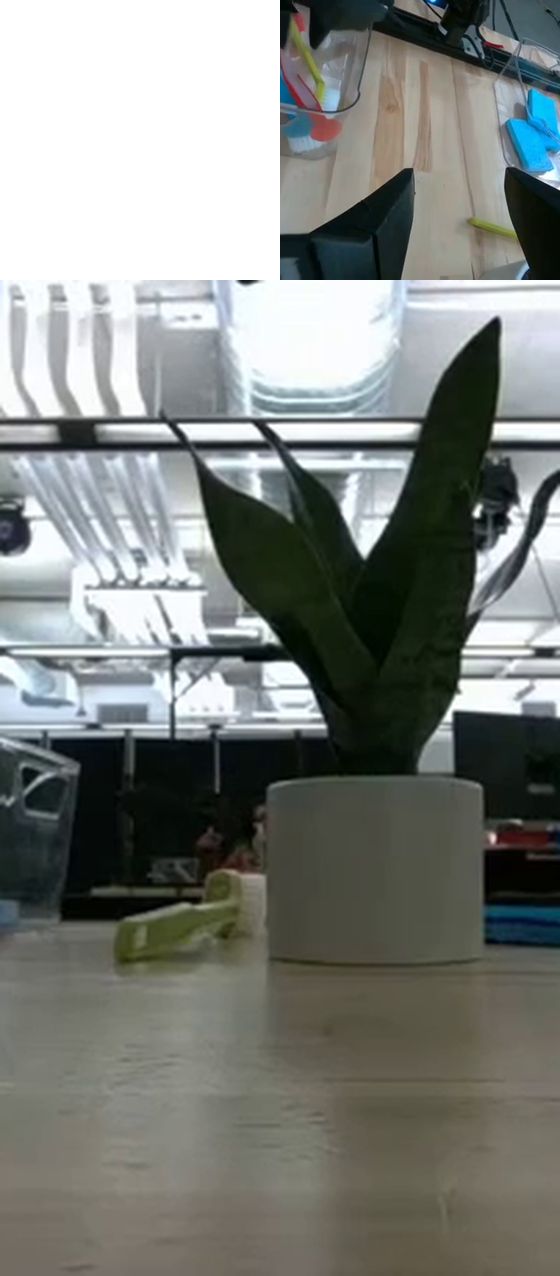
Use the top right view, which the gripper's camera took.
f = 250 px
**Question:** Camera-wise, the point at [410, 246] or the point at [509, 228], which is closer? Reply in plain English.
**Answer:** Between the point at [410, 246] and the point at [509, 228], the lens is nearest to the point at [410, 246].

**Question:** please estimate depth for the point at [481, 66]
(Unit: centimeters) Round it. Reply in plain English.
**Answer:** The point at [481, 66] sits 55 centimetres from the camera.

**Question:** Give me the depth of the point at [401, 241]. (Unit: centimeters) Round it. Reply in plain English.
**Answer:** The point at [401, 241] sits 8 centimetres from the camera.

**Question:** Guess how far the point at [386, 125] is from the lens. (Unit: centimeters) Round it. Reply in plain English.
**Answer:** The range from the camera to the point at [386, 125] is 37 centimetres.

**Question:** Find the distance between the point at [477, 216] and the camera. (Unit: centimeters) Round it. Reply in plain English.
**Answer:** The camera depth at the point at [477, 216] is 35 centimetres.

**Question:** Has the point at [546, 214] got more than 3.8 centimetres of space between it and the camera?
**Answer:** yes

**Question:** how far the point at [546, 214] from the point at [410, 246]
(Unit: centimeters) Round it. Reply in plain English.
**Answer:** In the real scene, the point at [546, 214] and the point at [410, 246] are separated by 25 centimetres, point to point.

